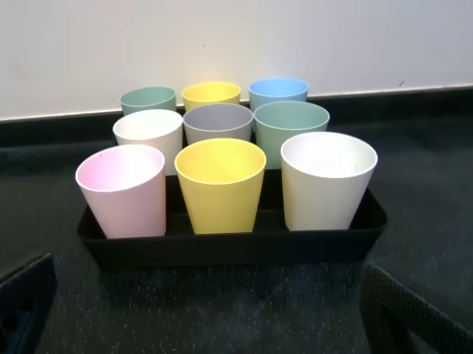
Once the photo is flipped top to bottom, which side of the frame holds the pink cup, left or right? left
Pushing the pink cup from its right side in the image, would it travel toward the middle or the edge of the photo? the edge
